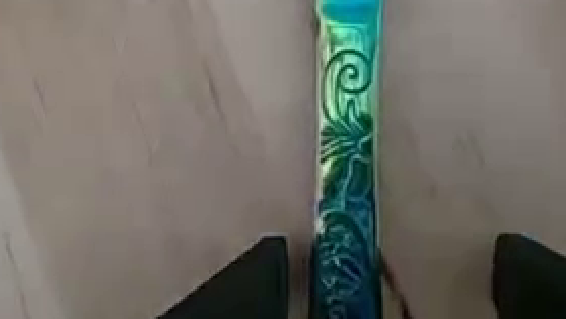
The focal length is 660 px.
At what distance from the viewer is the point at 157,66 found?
114 millimetres

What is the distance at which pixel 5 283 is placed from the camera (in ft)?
0.377

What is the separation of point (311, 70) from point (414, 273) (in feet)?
0.125

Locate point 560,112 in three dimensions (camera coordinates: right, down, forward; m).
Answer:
(0.046, -0.008, 0.106)

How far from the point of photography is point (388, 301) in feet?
0.354

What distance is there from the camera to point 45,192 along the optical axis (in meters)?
0.115

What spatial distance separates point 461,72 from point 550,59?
1.5 cm

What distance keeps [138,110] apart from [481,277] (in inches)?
2.52

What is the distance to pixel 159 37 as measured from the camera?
11.4cm

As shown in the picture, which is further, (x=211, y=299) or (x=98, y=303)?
(x=98, y=303)

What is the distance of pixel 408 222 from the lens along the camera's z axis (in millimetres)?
108

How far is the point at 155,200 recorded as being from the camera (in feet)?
0.370

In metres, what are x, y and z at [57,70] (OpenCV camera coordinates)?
(-0.039, -0.015, 0.115)

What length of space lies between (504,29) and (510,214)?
31 millimetres

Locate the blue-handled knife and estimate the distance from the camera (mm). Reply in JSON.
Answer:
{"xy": [347, 163], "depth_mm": 103}

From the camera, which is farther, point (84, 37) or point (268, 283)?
point (84, 37)

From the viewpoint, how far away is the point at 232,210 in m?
0.111
